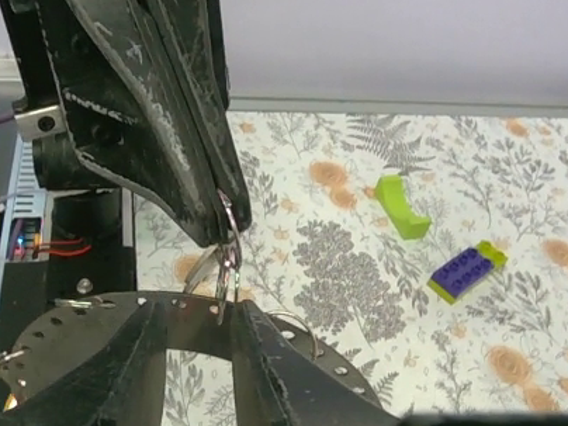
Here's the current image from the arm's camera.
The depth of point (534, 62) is 37.7 in.
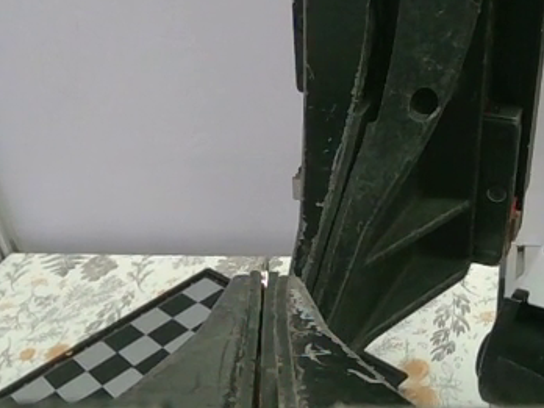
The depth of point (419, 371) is 24.9 in.
